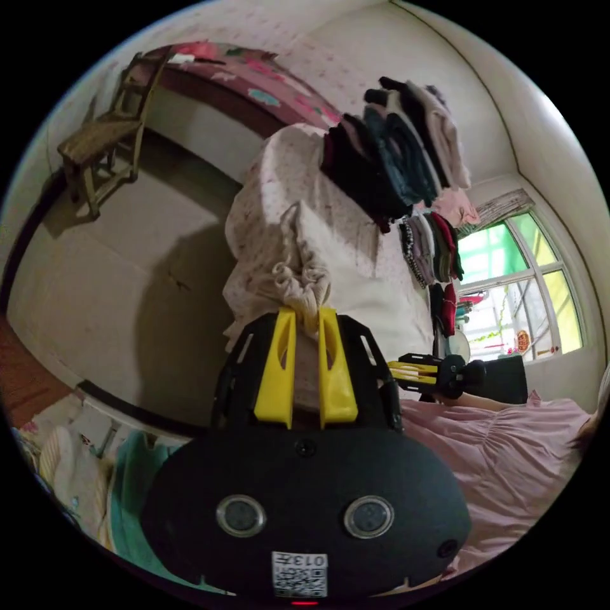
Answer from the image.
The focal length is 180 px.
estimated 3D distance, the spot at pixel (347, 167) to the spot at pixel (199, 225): 52 centimeters
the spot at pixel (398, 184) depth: 49 centimeters
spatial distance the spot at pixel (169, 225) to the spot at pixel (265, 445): 63 centimeters
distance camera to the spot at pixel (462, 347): 126 centimeters
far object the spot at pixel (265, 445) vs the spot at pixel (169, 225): The spot at pixel (169, 225)
